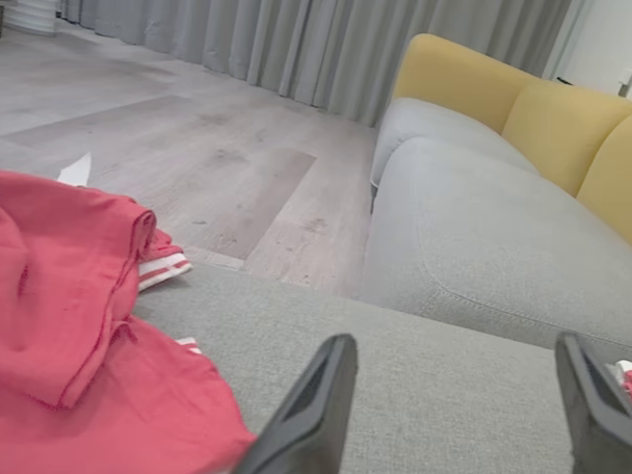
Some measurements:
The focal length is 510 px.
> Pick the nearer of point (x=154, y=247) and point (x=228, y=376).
Point (x=228, y=376)
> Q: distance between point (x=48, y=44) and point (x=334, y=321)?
Approximately 296.3 cm
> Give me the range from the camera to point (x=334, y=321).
Approximately 35.8 cm
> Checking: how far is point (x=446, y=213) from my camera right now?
Approximately 79.7 cm
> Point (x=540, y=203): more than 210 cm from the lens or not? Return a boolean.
False
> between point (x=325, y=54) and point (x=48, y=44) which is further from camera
Point (x=325, y=54)
